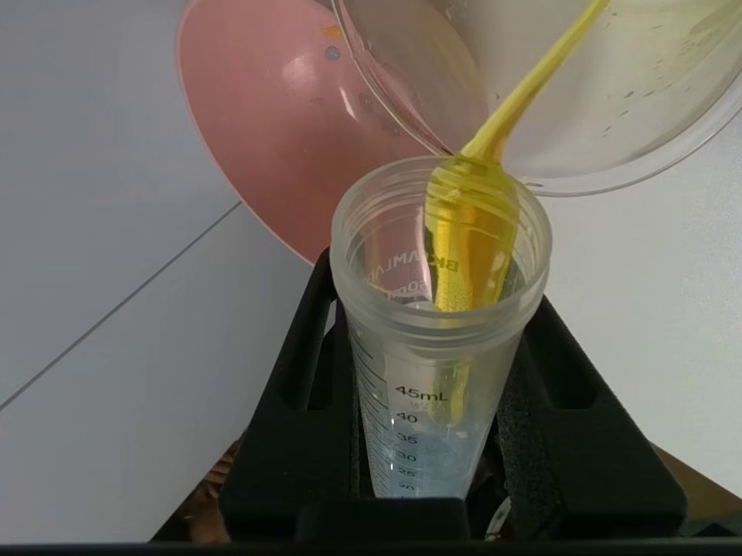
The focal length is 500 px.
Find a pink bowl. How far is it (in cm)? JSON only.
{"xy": [298, 128], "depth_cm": 27.0}
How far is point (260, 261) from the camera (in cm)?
50.5
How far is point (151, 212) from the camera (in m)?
0.34
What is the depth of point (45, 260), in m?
0.29
